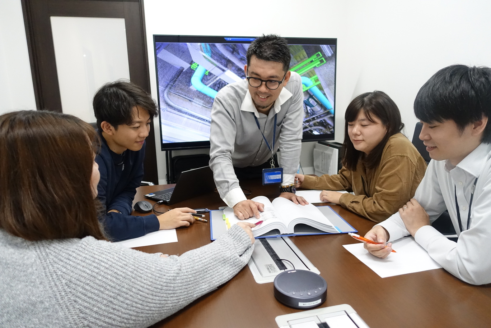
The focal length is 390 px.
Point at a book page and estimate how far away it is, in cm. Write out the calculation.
Location: (301, 215)
Edge pixels: (272, 204), (337, 231)
Span in pixels = √((337 - 272)² + (231 - 204)²) = 70 px
Real span ≈ 22.6 cm
Depth = focal length · real span / span in pixels = 390 · 22.6 / 70 = 125.9 cm
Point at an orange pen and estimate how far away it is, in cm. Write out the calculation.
Location: (365, 240)
Edge pixels: (347, 233), (397, 251)
Span in pixels = √((397 - 347)² + (251 - 233)²) = 53 px
Real span ≈ 14.5 cm
Depth = focal length · real span / span in pixels = 390 · 14.5 / 53 = 106.7 cm
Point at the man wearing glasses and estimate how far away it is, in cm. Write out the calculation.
Location: (258, 126)
Edge pixels: (241, 219), (274, 36)
Span in pixels = √((274 - 241)² + (219 - 36)²) = 186 px
Real span ≈ 76.1 cm
Depth = focal length · real span / span in pixels = 390 · 76.1 / 186 = 159.6 cm
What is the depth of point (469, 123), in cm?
99.6
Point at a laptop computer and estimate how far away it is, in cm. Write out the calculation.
Location: (186, 186)
Edge pixels: (146, 197), (213, 175)
Span in pixels = √((213 - 146)² + (197 - 175)²) = 71 px
Real span ≈ 27.5 cm
Depth = focal length · real span / span in pixels = 390 · 27.5 / 71 = 151.1 cm
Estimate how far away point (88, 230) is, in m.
0.834
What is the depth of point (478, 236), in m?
0.941
